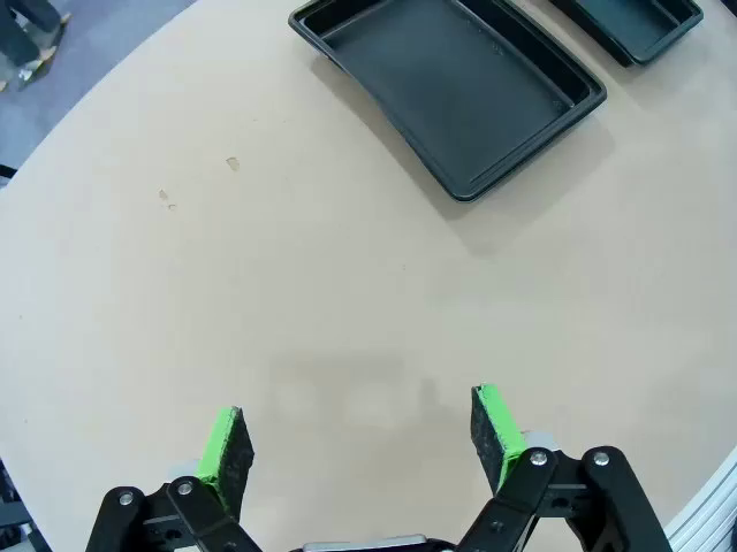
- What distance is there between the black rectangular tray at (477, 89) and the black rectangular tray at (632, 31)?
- 174 millimeters
